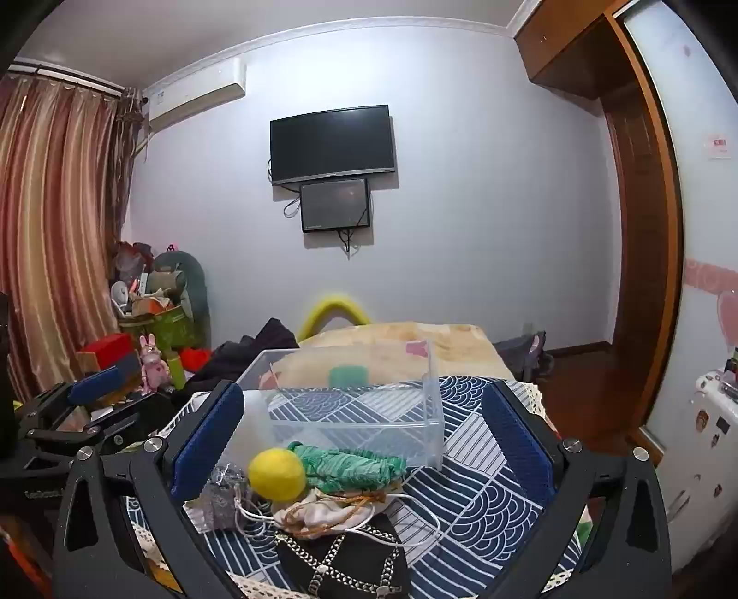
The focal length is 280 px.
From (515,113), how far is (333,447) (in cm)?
205.0

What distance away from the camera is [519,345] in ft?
4.965

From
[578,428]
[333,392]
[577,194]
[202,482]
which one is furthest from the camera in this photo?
[577,194]

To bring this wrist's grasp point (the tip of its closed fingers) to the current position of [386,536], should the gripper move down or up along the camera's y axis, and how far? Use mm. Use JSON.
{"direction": "down", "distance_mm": 136}

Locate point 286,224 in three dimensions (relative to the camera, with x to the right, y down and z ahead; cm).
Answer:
(-45.0, -49.9, 163.7)

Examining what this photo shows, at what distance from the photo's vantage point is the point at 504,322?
1.700 m

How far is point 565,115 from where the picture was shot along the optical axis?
127.9cm

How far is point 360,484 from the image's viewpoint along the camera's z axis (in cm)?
19.4

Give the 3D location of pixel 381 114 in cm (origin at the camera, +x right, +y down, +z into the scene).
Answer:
(11.8, -110.6, 137.4)

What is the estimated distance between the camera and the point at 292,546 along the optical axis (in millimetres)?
163

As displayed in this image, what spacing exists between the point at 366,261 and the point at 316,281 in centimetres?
32.5

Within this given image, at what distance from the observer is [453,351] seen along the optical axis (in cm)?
86.1

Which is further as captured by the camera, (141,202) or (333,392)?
(141,202)

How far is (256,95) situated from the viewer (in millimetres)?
1421

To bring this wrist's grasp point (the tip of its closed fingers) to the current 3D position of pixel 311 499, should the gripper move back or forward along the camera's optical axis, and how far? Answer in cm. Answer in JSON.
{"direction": "forward", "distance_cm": 6.7}

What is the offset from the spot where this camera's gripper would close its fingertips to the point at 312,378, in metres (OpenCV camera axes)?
(-0.074, 0.072, 0.292)

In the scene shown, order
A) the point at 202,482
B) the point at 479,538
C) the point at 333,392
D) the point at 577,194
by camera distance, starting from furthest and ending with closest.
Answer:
1. the point at 577,194
2. the point at 333,392
3. the point at 479,538
4. the point at 202,482

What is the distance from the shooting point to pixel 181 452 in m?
0.068

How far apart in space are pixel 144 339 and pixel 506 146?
221.5 cm

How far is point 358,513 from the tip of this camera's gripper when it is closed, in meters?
0.135

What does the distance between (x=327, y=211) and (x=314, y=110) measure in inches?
27.11

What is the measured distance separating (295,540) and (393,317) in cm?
159.5

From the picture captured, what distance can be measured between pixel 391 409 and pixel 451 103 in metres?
1.798

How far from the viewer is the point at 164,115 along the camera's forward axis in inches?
53.72

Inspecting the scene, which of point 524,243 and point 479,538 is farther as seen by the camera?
point 524,243

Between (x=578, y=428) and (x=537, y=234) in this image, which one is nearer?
(x=578, y=428)

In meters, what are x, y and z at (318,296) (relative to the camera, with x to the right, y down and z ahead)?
(-0.258, -0.066, 1.736)
